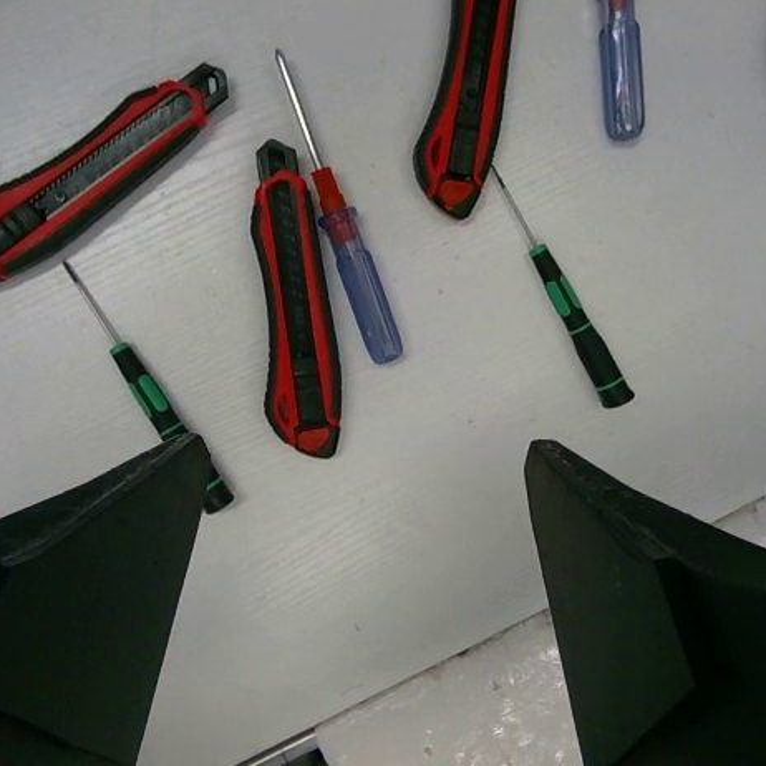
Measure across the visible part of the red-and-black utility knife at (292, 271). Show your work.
True size ≈ 15.5 cm
Opposite edges: (283, 145), (307, 454)
Apparent size = √((307 − 283)² + (454 − 145)²) = 310 px
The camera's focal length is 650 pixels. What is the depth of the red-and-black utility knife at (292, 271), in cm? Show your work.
Distance from the camera = focal length × true size / apparent size = 650 × 15.5 / 310 = 32.5 cm
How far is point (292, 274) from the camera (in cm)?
32.3
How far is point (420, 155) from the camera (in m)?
0.33
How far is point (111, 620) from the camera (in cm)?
10.0
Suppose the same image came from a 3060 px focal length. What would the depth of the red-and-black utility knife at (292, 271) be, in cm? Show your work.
Distance from the camera = focal length × true size / apparent size = 3060 × 15.5 / 310 = 153.0 cm
